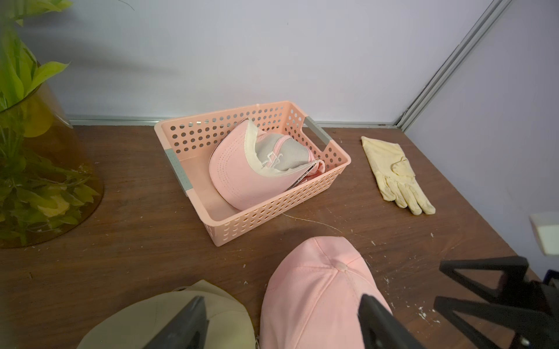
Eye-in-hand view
how far away is pixel x=208, y=246 from the camera in this shot
Report lengths in cm. Tell me briefly.
It's 30.4 cm away.
Is pixel x=111, y=157 farther from the camera than pixel x=198, y=202? True or false?
true
In three-dimensional space, how far apart are pixel x=249, y=181 and pixel x=130, y=315? Report lengths in cm. Tell me briefly.
approx 23.8 cm
how far apart pixel x=111, y=157 and pixel x=198, y=202
Report lengths in cm. Tell me briefly.
Close to 23.9 cm.
Less than 10 cm from the camera: is that where pixel x=130, y=315 is? True or false?
false
What is the distance between the camera and pixel x=249, y=181? Report lengths in cm. Tell me briefly.
About 37.0 cm from the camera.
